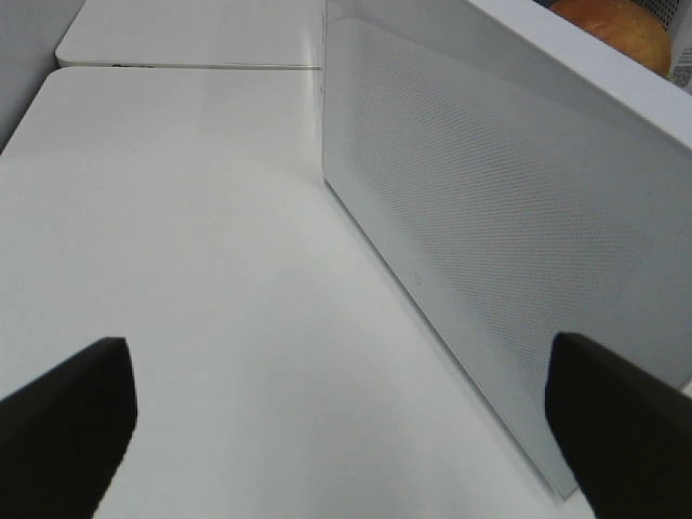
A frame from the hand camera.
Verify: the spot at pixel 599,54 has smaller depth from the camera than the spot at pixel 79,454. (Y/N)
Answer: N
Work out how far the spot at pixel 686,309 is from the camera's viewpoint. (in centimeters)
Answer: It's roughly 20.2 cm from the lens.
What's farther from the viewpoint: the spot at pixel 325,311 or the spot at pixel 588,240?
Answer: Looks like the spot at pixel 325,311.
Using depth, how far is the spot at pixel 609,354 from the spot at pixel 686,309 in centimeters?
Answer: Approximately 12.2 cm.
Need the closer of the spot at pixel 609,354 and the spot at pixel 317,388 to the camera.
Answer: Looks like the spot at pixel 609,354.
